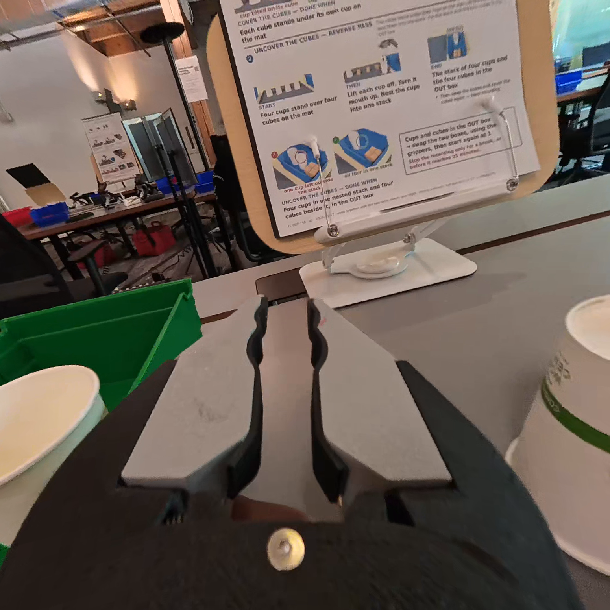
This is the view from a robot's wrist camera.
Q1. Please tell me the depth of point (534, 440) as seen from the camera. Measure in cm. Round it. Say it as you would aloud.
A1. seventeen centimetres

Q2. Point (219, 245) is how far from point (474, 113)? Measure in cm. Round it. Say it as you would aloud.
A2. three hundred thirty centimetres

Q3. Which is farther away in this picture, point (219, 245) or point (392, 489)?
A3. point (219, 245)

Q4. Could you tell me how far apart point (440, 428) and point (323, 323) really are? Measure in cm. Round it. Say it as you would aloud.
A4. five centimetres

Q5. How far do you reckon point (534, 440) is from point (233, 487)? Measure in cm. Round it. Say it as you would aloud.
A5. seventeen centimetres

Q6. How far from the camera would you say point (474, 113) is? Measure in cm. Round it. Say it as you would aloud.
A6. thirty-five centimetres

